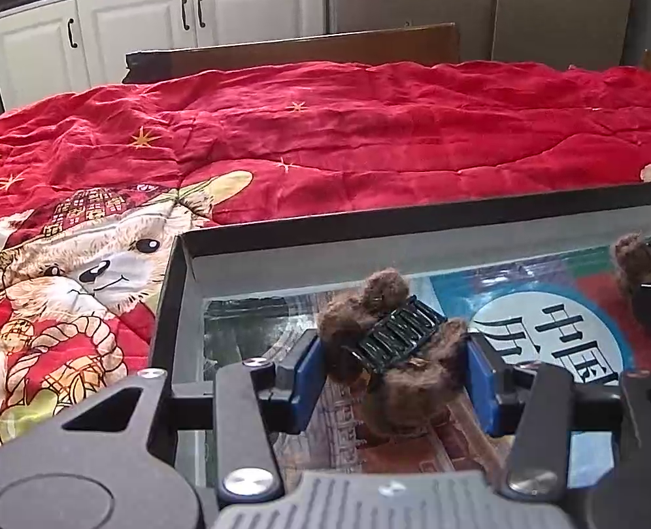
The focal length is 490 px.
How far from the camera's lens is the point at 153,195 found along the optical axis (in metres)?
0.312

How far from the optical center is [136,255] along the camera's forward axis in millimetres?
266

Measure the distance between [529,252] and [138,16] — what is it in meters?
1.667

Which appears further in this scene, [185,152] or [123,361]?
[185,152]

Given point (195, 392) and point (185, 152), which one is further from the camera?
point (185, 152)

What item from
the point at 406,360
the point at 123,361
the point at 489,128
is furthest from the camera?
the point at 489,128

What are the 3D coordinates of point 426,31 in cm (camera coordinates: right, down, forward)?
(12.9, -31.1, 58.7)

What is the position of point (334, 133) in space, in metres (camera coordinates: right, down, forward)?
(0.006, -0.100, 0.364)

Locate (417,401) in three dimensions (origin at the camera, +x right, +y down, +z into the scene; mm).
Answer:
(26, 40, 138)

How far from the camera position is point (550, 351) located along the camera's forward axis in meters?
0.192

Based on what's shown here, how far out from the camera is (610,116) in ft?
1.282

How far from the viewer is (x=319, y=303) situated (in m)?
0.220

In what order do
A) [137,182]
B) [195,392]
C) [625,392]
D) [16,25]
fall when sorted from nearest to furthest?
[625,392]
[195,392]
[137,182]
[16,25]

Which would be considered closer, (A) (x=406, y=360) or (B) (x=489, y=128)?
(A) (x=406, y=360)

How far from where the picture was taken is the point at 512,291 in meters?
0.219

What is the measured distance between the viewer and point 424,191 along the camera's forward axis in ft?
0.982

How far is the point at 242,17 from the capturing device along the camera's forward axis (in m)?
1.482

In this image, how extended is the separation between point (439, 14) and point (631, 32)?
0.685 m

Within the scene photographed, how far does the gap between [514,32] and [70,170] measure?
1.265 meters

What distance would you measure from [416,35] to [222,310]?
51.7 centimetres

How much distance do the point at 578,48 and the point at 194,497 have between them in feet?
5.064

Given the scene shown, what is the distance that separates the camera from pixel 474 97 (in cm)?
41.9

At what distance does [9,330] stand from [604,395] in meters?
0.268
